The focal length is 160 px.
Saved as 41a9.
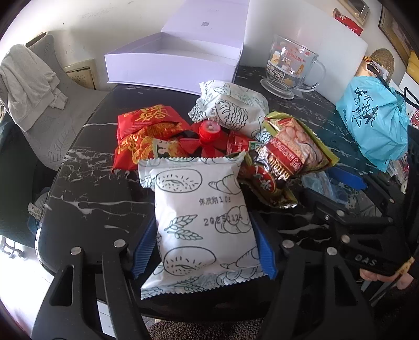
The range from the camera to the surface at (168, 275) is 7 centimeters.
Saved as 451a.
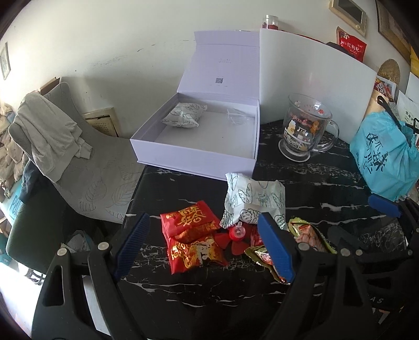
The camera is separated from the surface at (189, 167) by 28 centimeters.
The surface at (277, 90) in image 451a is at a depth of 33 centimeters.
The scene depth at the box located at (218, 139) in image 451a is 35 centimeters.
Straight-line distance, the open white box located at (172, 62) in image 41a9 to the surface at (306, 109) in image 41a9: 26 centimeters.
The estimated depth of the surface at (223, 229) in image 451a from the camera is 22 centimeters.
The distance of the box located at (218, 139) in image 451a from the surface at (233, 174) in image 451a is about 13 centimeters.
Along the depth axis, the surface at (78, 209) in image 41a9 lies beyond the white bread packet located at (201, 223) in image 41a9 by 3 centimeters.
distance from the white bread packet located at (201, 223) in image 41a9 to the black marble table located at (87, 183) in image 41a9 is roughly 13 centimeters
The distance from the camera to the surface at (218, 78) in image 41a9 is 20 centimeters.
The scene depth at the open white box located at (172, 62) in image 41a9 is 19 centimeters.
